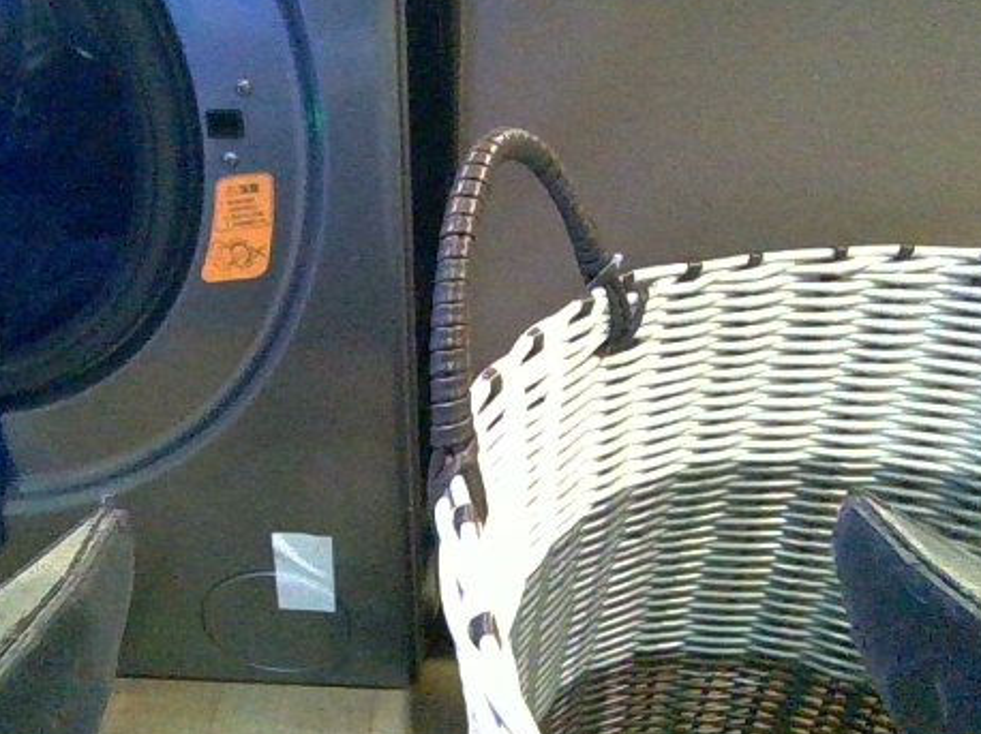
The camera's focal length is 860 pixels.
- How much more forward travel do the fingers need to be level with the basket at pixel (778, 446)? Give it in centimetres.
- 27.6 cm
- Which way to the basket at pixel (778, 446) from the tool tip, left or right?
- right
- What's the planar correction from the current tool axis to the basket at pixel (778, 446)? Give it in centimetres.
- 19.2 cm right, then 20.5 cm down
